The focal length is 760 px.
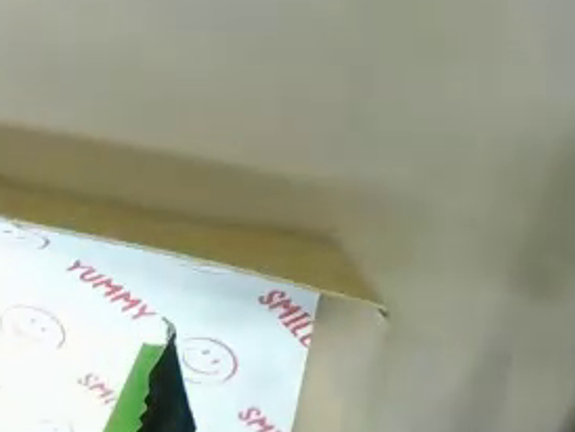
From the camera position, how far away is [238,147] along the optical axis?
159 mm

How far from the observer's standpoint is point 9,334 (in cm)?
19.2

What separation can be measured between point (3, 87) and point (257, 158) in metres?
0.058

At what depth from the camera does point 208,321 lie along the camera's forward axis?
185 millimetres

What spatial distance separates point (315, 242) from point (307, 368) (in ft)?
0.120

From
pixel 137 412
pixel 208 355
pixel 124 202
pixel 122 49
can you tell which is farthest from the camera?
pixel 208 355

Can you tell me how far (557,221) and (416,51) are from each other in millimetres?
53

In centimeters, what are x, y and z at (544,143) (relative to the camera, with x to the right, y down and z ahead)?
(5.4, -1.5, 15.3)

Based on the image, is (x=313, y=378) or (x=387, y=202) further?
(x=313, y=378)

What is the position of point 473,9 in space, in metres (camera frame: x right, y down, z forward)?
(0.035, -0.039, 0.139)

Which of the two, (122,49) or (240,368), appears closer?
(122,49)

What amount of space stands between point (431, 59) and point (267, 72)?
0.033 meters

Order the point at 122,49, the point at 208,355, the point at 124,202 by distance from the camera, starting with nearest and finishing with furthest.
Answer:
the point at 122,49 < the point at 124,202 < the point at 208,355

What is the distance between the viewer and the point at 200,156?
0.161m

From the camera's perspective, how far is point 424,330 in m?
0.183

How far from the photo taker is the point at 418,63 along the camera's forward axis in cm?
14.6

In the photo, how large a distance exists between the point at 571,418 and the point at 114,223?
0.135 metres

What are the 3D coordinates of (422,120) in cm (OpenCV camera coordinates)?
(2.7, -1.9, 15.2)

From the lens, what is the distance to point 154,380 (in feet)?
0.418

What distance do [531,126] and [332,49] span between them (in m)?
0.045

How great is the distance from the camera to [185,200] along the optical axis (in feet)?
0.552

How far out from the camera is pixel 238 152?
0.524ft

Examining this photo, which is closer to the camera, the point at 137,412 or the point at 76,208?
the point at 137,412
